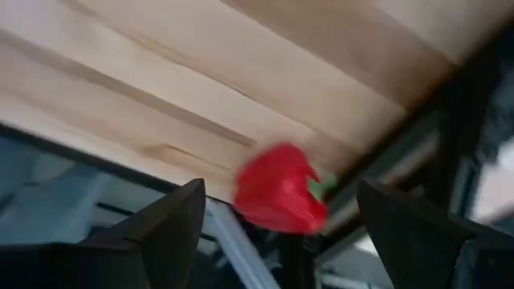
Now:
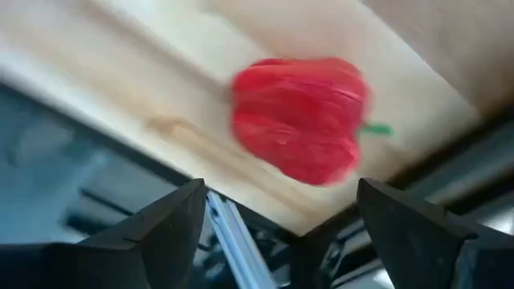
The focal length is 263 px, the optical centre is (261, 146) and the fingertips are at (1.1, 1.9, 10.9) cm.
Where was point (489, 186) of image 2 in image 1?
[422, 167]
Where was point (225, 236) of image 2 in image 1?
[222, 234]
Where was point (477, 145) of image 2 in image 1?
[402, 137]
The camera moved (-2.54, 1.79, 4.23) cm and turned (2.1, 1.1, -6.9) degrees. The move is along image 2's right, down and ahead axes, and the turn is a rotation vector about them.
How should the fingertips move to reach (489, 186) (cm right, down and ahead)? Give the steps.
Match in image 1: (422, 167)
Lens distortion: small
Corrected for the turn = (422, 167) rotated by (-2.1, -1.1, 6.9) degrees = (412, 195)
Shift in x = 412 - 489 = -77 px
Pixels from centre = 412 - 261 = 151 px
Depth = (focal length * move right - pixels from centre * move ahead) / shift = (263 * (-2.54) - 151 * 4.23) / (-77) = (-668.02 - 638.73) / (-77) = -1306.75 / (-77) = 17.0 cm
Right of the camera: about 14.9 cm
Down from the camera: about 2.6 cm
Offset = (right, down, depth) - fingertips = (14.9, 2.6, 17.0) - (1.1, 1.9, 10.9) = (13.8, 0.7, 6.1) cm
Between the fingers? no
